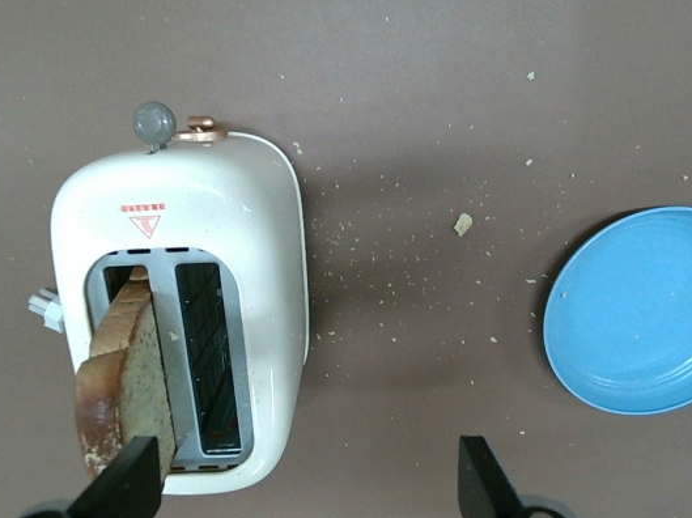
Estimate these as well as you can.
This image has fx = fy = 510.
1. For the toaster to be kept by the crop, which half of the frame should be trimmed off, right or left?
A. right B. left
A.
2. To make the centring error on the toaster worse, should the camera be rotated left or right?
A. left B. right
B.
